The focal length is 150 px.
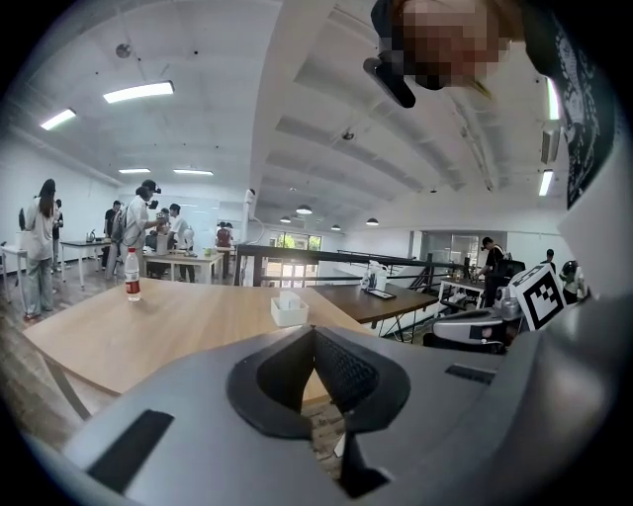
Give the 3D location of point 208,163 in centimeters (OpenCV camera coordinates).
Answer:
(-340.8, -287.6, 378.5)

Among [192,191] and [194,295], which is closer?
[194,295]

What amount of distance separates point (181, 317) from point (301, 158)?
4.58 metres

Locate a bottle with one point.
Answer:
[132, 287]

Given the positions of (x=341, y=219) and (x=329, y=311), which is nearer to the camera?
(x=329, y=311)

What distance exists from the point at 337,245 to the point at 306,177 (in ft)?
9.31

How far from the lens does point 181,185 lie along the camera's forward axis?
12.164ft

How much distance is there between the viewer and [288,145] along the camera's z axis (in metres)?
3.34

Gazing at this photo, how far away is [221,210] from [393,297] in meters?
5.60

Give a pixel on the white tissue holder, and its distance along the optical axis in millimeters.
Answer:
[289, 312], 499 millimeters

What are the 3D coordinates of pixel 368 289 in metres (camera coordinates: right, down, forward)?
(0.443, 0.299, 1.154)

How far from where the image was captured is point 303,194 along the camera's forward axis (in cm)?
592.4

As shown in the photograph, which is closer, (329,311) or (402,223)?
(329,311)

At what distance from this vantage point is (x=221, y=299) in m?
0.62

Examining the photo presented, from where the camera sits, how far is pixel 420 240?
485.0 cm

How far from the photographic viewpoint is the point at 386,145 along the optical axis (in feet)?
9.53

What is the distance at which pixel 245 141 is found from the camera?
312.3cm

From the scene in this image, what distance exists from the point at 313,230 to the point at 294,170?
7.753 ft

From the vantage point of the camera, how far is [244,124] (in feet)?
8.23
